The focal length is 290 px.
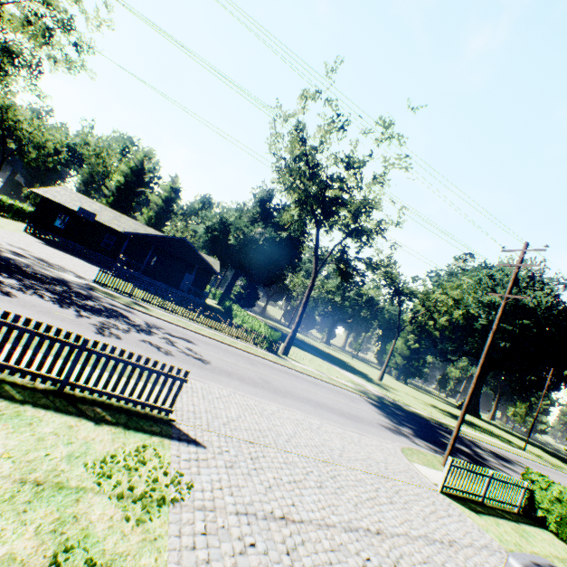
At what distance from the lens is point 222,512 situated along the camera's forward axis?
198 inches

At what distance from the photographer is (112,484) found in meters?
4.60

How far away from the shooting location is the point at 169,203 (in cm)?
7111

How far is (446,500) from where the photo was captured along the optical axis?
1001 centimetres

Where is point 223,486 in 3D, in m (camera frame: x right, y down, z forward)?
(-1.17, 4.00, 5.68)

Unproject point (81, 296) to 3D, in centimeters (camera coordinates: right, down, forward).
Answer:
(-1065, 67, 1535)

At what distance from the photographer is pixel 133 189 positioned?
63.8 meters

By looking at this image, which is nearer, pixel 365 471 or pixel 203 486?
pixel 203 486

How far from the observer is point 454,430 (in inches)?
548

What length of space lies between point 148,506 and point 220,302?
168 feet

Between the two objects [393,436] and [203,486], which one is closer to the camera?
[203,486]

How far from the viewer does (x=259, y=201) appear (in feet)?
166

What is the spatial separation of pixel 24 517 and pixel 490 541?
11514 mm

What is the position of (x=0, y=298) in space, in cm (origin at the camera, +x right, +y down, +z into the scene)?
(-981, 53, 1009)

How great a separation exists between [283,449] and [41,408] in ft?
19.4

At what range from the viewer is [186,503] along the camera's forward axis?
4878mm

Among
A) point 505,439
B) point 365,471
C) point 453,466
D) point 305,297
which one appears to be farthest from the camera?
point 505,439

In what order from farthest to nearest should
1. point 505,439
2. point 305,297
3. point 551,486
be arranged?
point 505,439, point 305,297, point 551,486

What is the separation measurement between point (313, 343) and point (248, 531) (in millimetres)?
66684

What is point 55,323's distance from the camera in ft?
33.3

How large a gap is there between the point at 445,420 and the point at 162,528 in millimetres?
36502

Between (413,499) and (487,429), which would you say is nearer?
(413,499)

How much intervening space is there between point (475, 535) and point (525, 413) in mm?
93449
